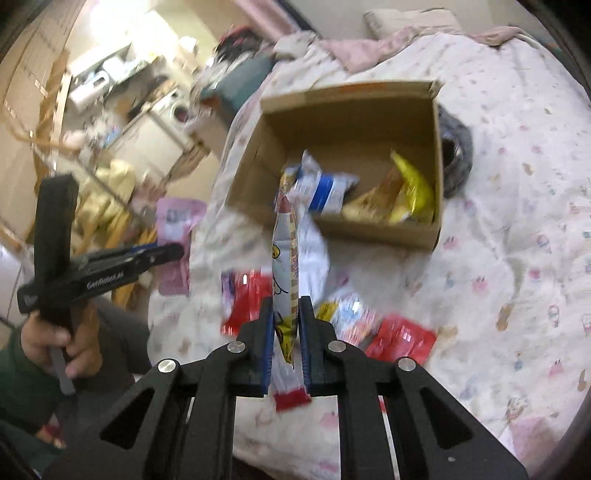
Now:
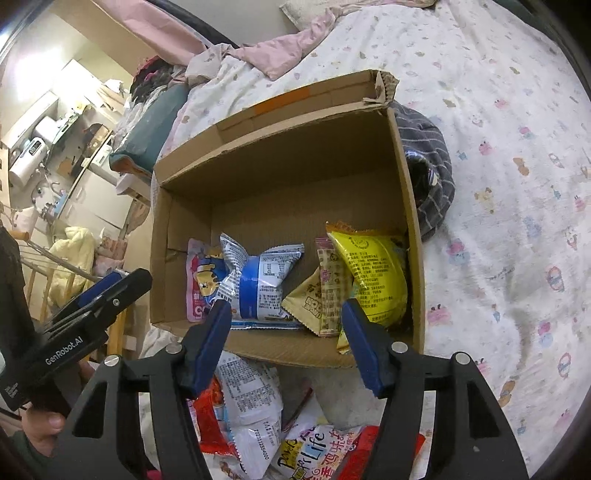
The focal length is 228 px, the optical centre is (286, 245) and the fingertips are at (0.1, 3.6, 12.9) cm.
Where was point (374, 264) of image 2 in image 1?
[417, 182]
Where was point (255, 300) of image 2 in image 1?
[326, 196]
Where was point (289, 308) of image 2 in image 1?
[347, 212]
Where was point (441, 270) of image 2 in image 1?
[456, 217]
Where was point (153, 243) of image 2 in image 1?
[246, 151]
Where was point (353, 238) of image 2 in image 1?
[403, 164]
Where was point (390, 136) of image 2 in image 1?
[432, 117]
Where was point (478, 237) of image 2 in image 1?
[485, 202]
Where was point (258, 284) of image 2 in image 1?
[330, 185]
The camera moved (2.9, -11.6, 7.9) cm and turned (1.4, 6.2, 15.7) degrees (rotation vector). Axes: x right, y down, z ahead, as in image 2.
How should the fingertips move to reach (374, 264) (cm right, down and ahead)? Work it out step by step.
In image 1: (417, 182)
Lens distortion: too large to triangulate
Depth by eye ≈ 16.1 cm
Right of the camera ≈ 6.6 cm
Down from the camera ≈ 1.4 cm
Offset = (right, down, depth) − fingertips = (6.6, 1.4, 16.1) − (0.1, 3.6, 12.9) = (6.5, -2.2, 3.2) cm
Is that point where the fingertips would close? no
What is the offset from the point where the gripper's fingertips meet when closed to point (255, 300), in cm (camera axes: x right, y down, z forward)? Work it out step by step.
In image 1: (326, 196)
Lens distortion: small
With the camera's turn undone = (326, 196) rotated by (-1.4, -6.2, -15.7) degrees = (287, 197)
Parallax in y = 197 − 300 = -103 px
Pixels from centre = 197 − 245 = -48 px
Depth = (focal length × move down − pixels from centre × move ahead) ÷ parallax = (228 × (-11.6) − (-48) × 7.9) ÷ (-103) = (-2644.8 − (-379.2)) ÷ (-103) = -2265.6 ÷ (-103) = 22.0 cm
Right of the camera = (x − centre x) × depth ÷ focal length = (255 − 286) × 22.0 ÷ 228 = -3.0 cm
Down from the camera = (y − centre y) × depth ÷ focal length = (300 − 245) × 22.0 ÷ 228 = 5.3 cm
Offset = (right, down, depth) − fingertips = (-3.0, 5.3, 22.0) − (0.1, 3.6, 12.9) = (-3.1, 1.7, 9.1) cm
Is that point where the fingertips would close? no
